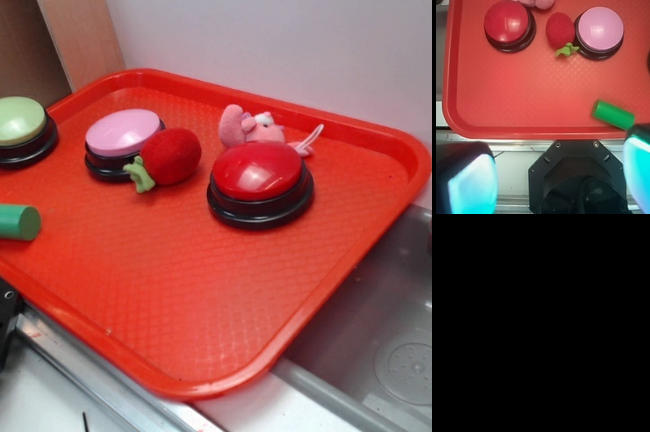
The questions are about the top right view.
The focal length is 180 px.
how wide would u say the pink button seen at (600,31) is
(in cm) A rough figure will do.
8
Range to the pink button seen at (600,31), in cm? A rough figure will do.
27
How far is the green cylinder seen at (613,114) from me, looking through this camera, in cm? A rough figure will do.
27
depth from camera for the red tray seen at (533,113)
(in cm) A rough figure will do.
30
